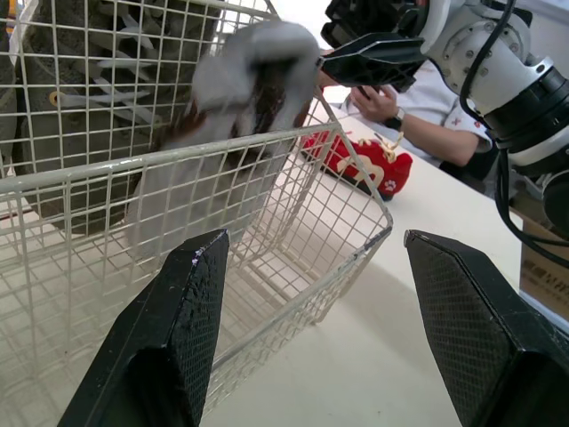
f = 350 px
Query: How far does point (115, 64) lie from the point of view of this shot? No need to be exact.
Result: 20 centimeters
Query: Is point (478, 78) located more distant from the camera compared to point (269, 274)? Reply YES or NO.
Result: NO
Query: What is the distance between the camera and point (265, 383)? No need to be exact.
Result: 23 centimeters
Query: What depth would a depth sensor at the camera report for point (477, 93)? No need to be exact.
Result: 27 centimeters
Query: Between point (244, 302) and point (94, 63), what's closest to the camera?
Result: Point (94, 63)
